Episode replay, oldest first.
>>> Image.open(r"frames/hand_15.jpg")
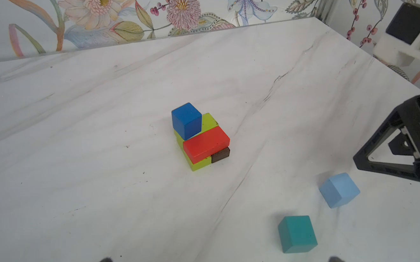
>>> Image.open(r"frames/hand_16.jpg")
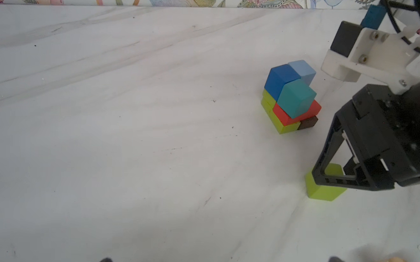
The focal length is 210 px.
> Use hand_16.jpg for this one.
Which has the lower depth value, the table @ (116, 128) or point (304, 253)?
point (304, 253)
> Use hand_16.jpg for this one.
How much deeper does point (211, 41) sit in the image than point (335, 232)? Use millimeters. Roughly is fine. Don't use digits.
two hundred six millimetres
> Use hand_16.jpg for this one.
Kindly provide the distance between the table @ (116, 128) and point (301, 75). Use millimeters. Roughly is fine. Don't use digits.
two hundred forty-five millimetres
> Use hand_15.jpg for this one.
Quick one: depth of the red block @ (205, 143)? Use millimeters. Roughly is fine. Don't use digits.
two hundred ninety-seven millimetres
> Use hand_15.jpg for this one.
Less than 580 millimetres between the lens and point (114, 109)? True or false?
true
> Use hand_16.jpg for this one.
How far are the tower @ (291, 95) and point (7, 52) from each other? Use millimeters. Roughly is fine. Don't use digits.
four hundred ten millimetres
